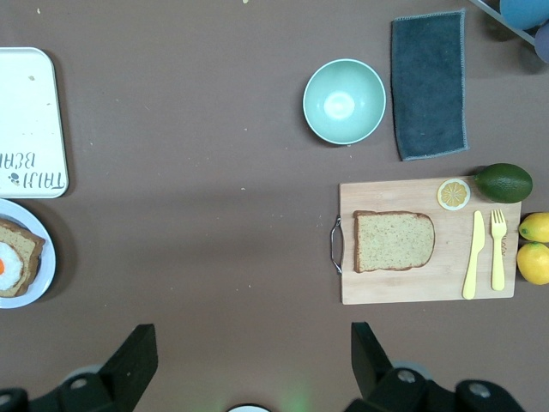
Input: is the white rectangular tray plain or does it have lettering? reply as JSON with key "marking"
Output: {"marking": "lettering"}
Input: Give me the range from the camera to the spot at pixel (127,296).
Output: 66.7 centimeters
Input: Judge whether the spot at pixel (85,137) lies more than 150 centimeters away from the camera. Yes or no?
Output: No
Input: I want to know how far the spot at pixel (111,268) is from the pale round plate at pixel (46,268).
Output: 11.6 centimeters
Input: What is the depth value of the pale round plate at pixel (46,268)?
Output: 63.0 centimeters
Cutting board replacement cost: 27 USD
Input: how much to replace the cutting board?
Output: 27 USD
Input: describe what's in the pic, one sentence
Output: A tabletop seen from above with a cutting board holding bread, a lemon half and yellow cutlery, plus an avocado, lemons, a teal bowl, a blue cloth, a white tray and a plate of toast with egg, with black gripper parts at the bottom edge.
